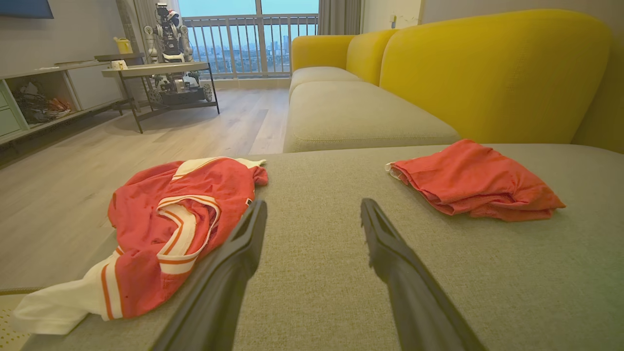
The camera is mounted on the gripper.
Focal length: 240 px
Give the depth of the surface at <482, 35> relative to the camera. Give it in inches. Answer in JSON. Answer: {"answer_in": 28.0}
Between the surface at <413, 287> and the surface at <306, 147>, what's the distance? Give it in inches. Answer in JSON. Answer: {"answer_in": 26.1}
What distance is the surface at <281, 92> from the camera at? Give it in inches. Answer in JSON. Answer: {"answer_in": 130.2}
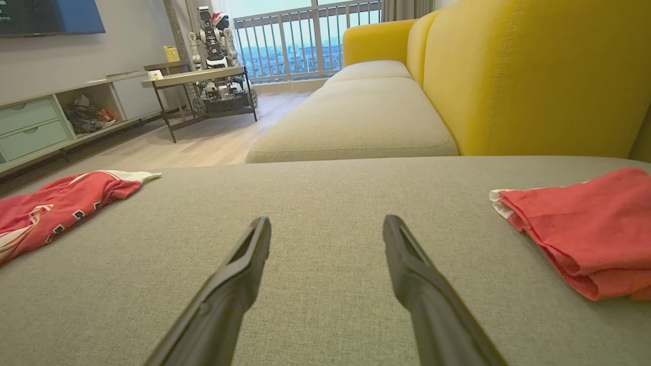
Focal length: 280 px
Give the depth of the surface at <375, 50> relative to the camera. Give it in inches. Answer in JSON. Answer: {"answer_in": 108.9}
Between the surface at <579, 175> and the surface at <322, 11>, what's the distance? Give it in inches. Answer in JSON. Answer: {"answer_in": 159.8}
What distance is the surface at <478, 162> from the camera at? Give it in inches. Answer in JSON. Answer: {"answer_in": 17.9}
